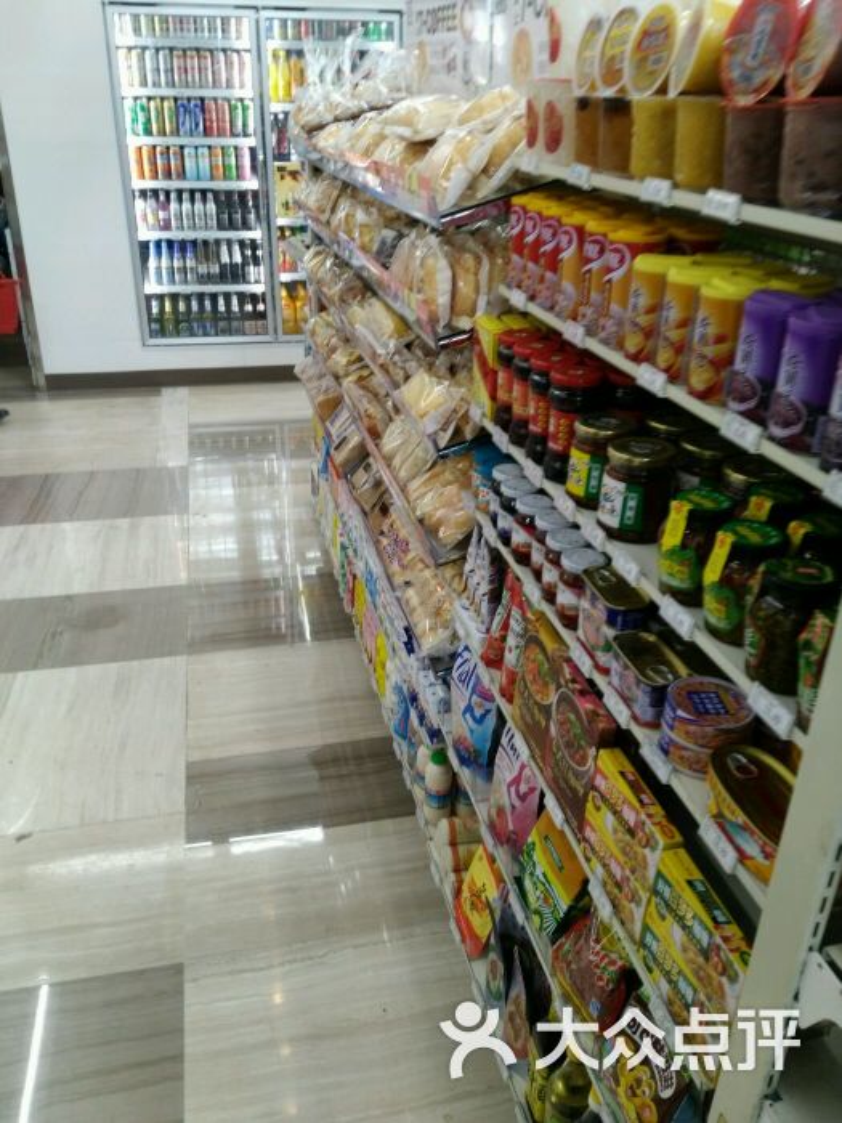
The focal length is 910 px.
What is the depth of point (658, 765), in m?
0.917
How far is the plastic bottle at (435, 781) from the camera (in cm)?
197.8
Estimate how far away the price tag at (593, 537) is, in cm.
133.8
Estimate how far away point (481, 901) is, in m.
1.697
